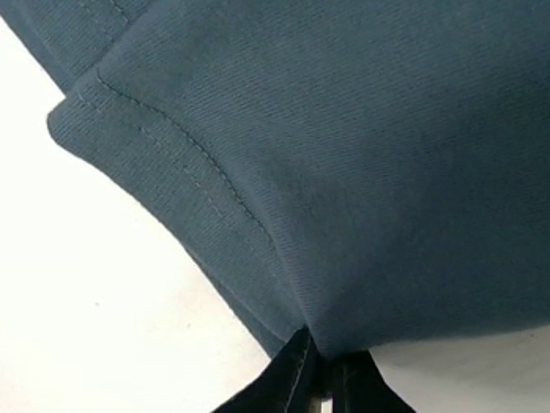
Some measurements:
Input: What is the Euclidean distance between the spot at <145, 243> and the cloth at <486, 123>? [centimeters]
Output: 9.7 cm
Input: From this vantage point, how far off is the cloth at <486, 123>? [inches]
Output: 3.9 in
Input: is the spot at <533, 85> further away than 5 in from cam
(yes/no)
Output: No
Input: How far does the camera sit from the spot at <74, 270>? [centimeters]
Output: 18.5 cm
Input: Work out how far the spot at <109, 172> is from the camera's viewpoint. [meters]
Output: 0.145 m
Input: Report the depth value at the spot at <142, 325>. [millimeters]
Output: 182 mm
